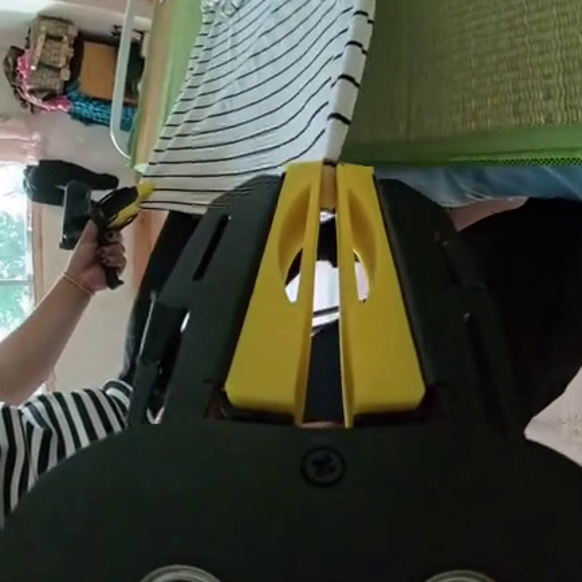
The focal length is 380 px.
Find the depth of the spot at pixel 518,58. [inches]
7.4

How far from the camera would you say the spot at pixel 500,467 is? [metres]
0.052

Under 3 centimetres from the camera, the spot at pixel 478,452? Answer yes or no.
No

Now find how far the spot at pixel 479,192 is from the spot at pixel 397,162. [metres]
0.074

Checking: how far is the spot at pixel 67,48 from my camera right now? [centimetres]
199.3

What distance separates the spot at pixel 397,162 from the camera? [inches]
11.7

